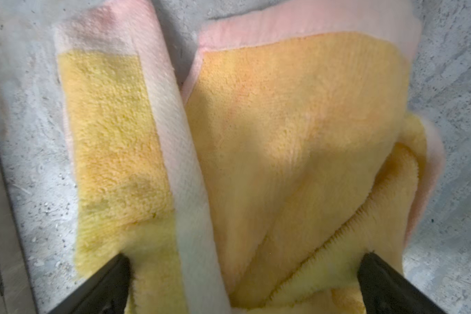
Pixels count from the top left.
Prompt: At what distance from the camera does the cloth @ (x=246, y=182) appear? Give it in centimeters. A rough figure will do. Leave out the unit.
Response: 10

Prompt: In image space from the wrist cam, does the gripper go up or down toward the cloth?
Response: up

